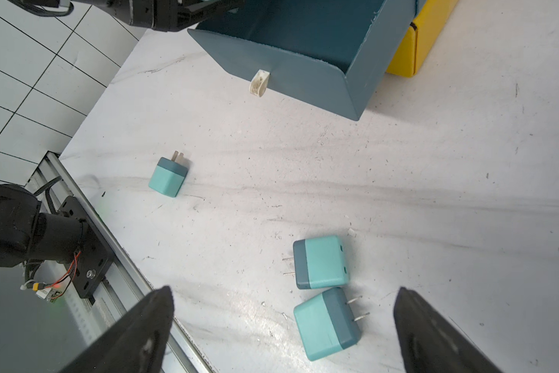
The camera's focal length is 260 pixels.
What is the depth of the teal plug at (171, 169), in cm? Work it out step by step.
Actual span ≈ 6.5 cm
Endpoints: (161, 193), (179, 153)
Span in pixels = √((179 - 161)² + (193 - 153)²) = 44 px
Depth = focal length × actual span / span in pixels = 260 × 6.5 / 44 = 38.4 cm
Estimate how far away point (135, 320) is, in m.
0.075
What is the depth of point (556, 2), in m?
0.258
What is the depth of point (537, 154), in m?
0.218
